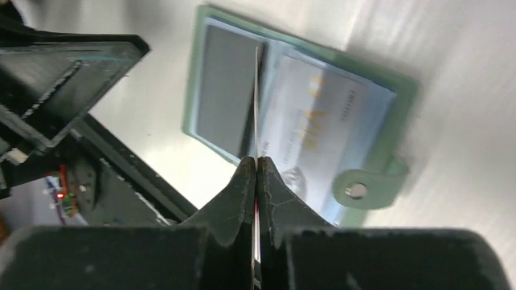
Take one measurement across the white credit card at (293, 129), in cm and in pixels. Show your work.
Actual size ≈ 5.5 cm
Endpoints: (263, 119), (345, 148)
Apparent size = √((345 - 263)² + (148 - 119)²) = 87 px
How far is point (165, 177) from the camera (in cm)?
32.7
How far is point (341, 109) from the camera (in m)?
0.191
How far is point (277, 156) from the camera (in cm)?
22.3
